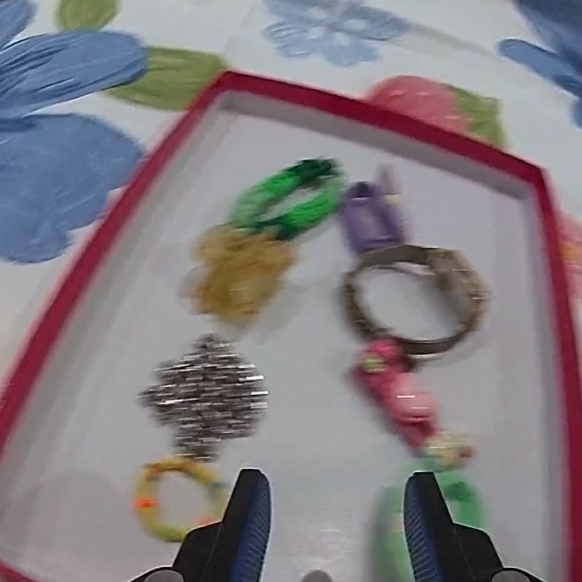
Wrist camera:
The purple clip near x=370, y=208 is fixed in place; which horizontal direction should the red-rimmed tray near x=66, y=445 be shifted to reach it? right
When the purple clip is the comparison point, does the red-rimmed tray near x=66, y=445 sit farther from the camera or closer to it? closer
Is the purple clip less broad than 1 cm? No
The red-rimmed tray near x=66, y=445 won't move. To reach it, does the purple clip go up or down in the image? down
